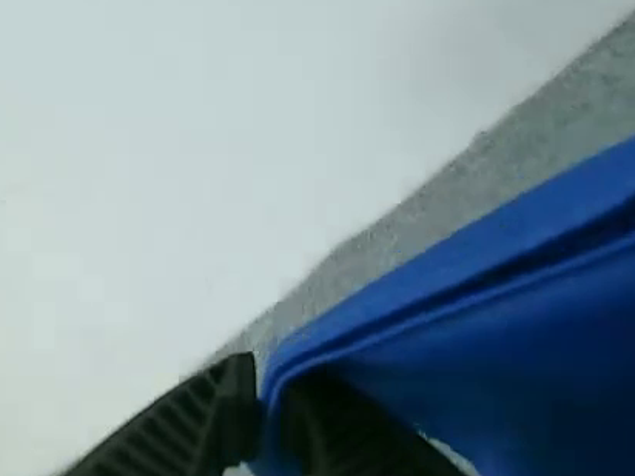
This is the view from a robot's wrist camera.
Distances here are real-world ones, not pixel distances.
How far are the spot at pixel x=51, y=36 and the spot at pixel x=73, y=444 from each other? My estimate is 34.8 cm.
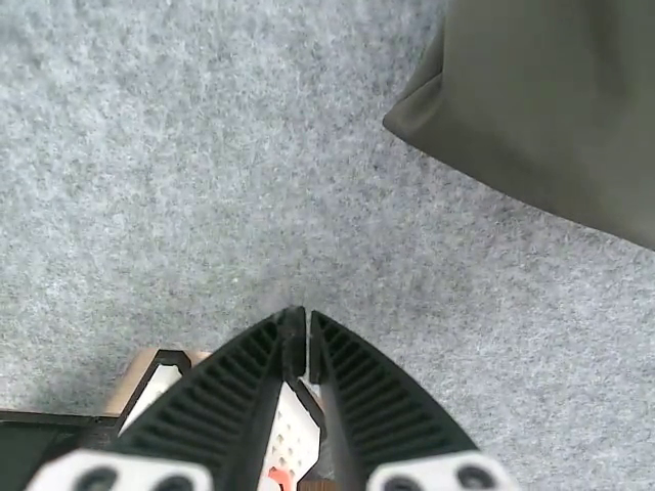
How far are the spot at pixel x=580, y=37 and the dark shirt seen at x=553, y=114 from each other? My estimate is 2.3 cm.
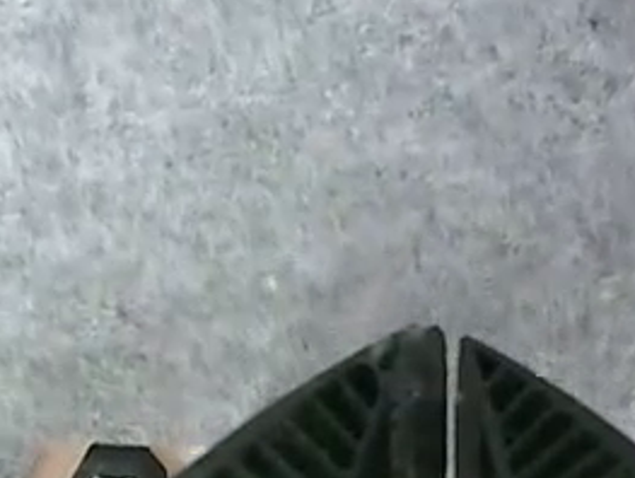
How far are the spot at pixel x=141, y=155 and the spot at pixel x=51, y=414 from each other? My estimate is 7.0 cm.
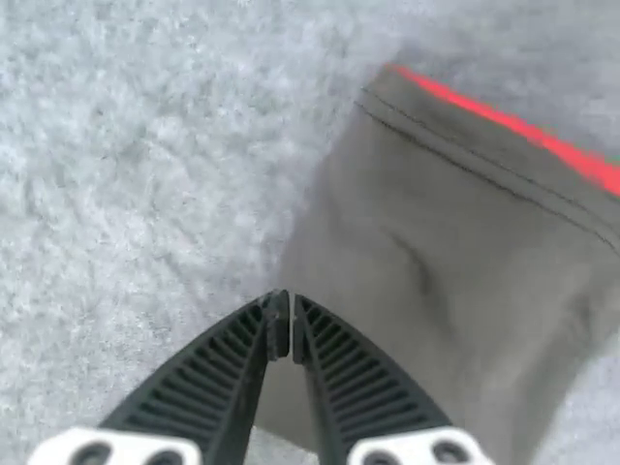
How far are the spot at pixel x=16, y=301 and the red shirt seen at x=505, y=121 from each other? My estimate is 24.7 cm.
